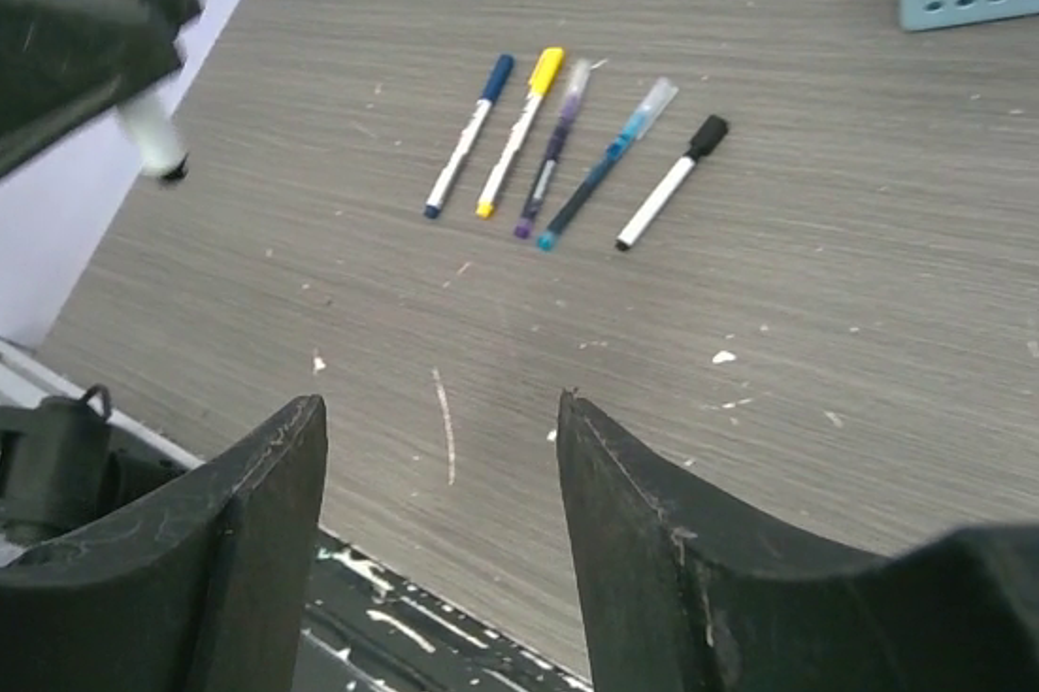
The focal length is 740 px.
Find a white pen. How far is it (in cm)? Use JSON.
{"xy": [713, 131], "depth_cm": 46.0}
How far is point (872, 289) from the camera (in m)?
0.40
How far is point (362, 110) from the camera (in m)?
0.62
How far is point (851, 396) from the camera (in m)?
0.38
